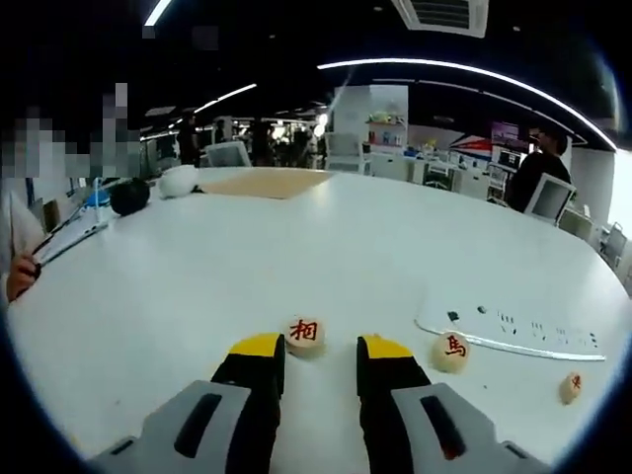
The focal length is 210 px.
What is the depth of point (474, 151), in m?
3.539
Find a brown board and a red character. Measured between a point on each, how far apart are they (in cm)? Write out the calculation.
Brown board: pixel (264, 185), depth ≈ 57.7 cm
Red character: pixel (303, 330), depth ≈ 12.3 cm
Difference in the image plane ≈ 26.2 cm
Depth difference = 57.7 − 12.3 = 45.4 cm
Straight-line distance = √(difference in the image plane² + depth difference²) = √(26.2² + 45.4²) = 52.4 cm
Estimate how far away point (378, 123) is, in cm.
311.4
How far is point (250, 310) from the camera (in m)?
0.154
